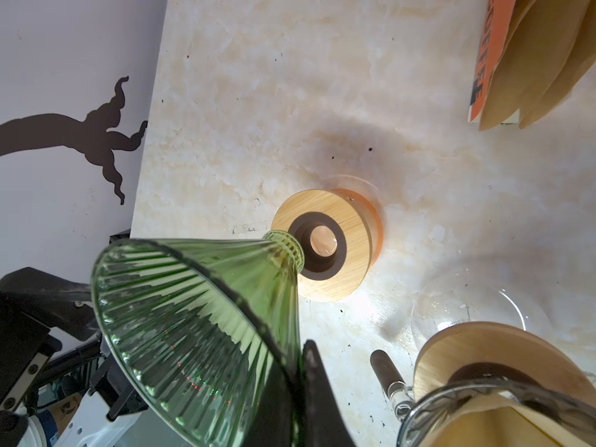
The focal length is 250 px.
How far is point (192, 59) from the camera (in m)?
0.417
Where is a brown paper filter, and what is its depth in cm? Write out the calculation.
Pixel: (536, 53)
Endpoints: (505, 50), (557, 76)
Apparent span = sqrt((557 - 505)^2 + (76 - 50)^2) = 58 px
Actual span: about 4.2 cm
Depth = focal length * actual span / apparent span = 250 * 4.2 / 58 = 18.1 cm
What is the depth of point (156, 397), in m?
0.111
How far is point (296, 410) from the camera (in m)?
0.068
